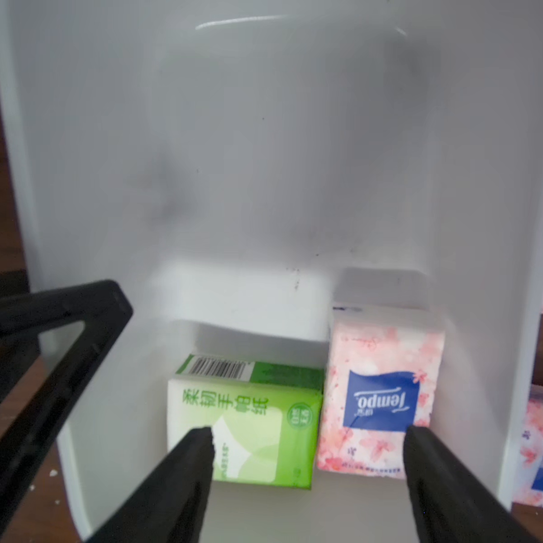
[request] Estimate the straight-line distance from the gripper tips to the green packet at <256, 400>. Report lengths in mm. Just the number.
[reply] 53
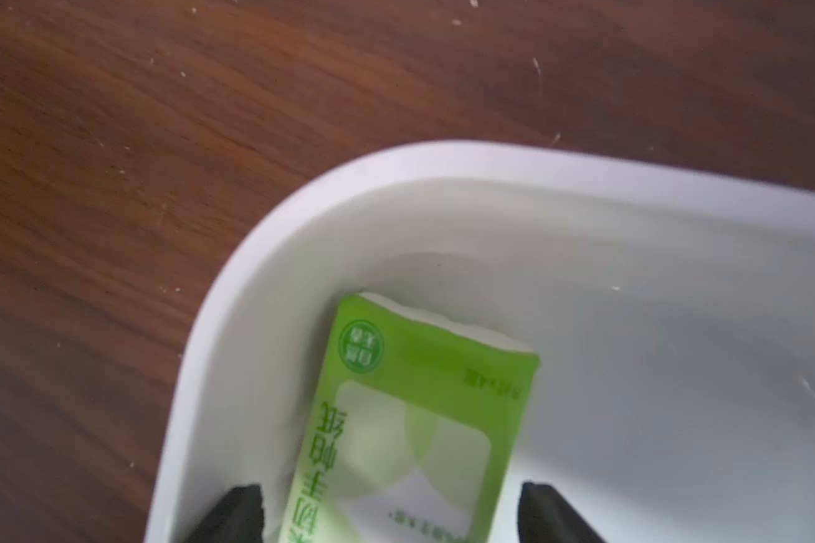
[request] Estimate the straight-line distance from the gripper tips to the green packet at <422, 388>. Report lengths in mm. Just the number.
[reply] 27
